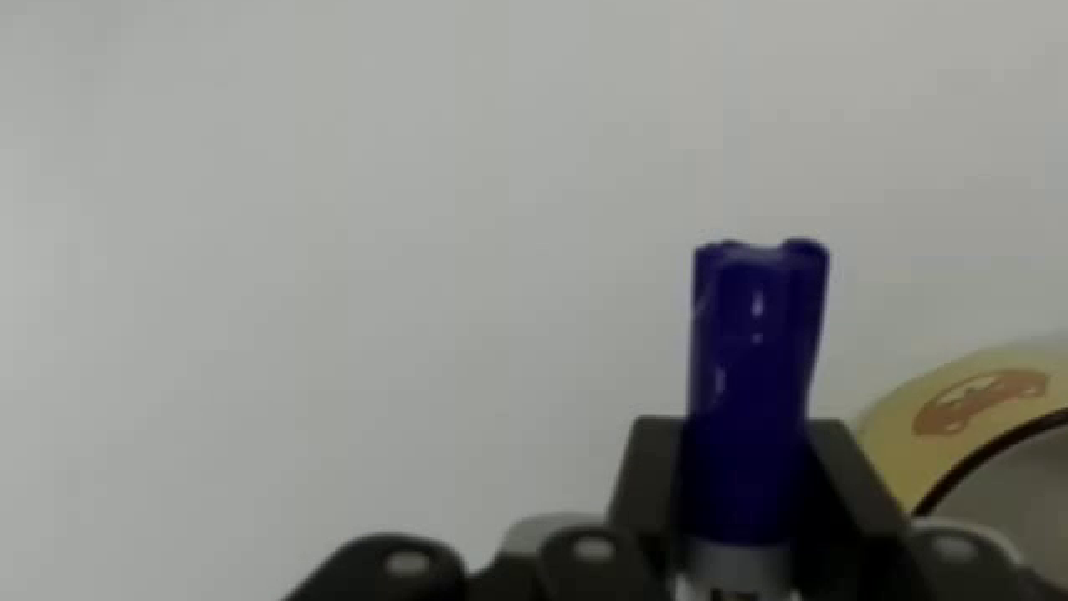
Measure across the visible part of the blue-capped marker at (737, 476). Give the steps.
Actual span ≈ 1.5 cm
Endpoints: (682, 472), (799, 481)
Apparent span = √((799 − 682)² + (481 − 472)²) = 117 px
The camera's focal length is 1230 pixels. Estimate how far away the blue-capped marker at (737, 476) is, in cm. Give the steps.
Depth = focal length × actual span ÷ apparent span = 1230 × 1.5 ÷ 117 = 15.8 cm
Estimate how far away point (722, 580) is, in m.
0.161
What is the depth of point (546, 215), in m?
0.313
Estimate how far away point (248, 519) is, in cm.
33.7
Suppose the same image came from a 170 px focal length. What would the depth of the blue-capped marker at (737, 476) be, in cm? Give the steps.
Depth = focal length × actual span ÷ apparent span = 170 × 1.5 ÷ 117 = 2.2 cm
